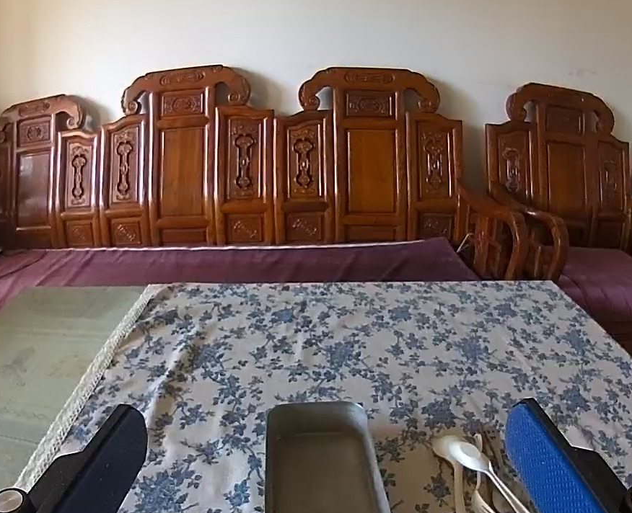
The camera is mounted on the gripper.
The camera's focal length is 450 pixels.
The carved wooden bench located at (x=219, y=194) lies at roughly 1.63m from the camera.
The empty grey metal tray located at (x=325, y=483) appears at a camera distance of 0.47m.
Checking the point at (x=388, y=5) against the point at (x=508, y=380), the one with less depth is the point at (x=508, y=380).
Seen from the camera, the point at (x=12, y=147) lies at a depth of 1.61m.
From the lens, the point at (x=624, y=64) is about 1.49m away.
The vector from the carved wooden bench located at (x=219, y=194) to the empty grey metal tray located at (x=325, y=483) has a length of 1.31m.
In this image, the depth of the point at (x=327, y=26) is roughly 1.53m.
